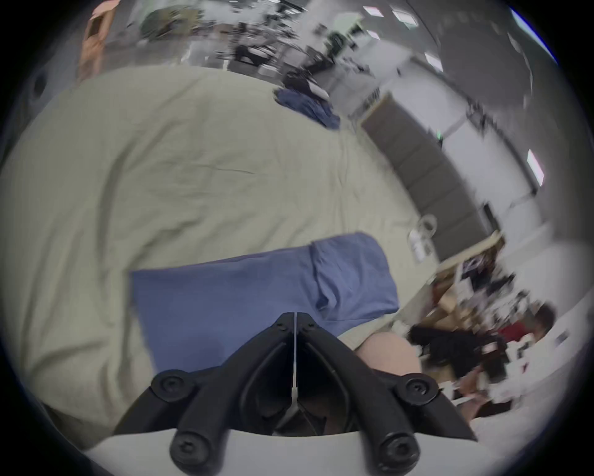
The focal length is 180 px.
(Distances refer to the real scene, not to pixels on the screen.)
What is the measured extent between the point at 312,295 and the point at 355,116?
3.156m

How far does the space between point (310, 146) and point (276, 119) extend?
154mm

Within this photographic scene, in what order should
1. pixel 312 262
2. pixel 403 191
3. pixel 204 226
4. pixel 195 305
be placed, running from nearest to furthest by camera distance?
pixel 195 305
pixel 204 226
pixel 312 262
pixel 403 191

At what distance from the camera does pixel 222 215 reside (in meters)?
0.250

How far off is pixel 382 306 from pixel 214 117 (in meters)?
0.600

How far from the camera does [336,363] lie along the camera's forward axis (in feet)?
0.205

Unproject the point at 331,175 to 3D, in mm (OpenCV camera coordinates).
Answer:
(102, -190, 498)

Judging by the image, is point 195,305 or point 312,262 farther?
point 312,262

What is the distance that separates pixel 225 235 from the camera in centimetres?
24.0

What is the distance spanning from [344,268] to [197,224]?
0.266 metres

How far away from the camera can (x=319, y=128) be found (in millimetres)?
665

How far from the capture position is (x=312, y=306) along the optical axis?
264 millimetres

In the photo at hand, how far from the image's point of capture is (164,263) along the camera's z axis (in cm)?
17.4

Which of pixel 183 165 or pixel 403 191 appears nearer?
pixel 183 165

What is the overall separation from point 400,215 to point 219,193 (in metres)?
0.753

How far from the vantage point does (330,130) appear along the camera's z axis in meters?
0.728

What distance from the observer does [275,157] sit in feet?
1.282

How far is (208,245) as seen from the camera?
0.717 feet

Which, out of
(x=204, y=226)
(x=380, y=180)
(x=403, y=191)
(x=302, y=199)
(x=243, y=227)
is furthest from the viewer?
(x=403, y=191)

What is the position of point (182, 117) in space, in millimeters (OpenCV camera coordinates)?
(-272, -286, 291)

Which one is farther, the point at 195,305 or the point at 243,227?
the point at 243,227

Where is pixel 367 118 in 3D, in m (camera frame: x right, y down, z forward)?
(0.532, -0.916, 1.065)

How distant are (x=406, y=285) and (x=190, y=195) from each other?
606mm
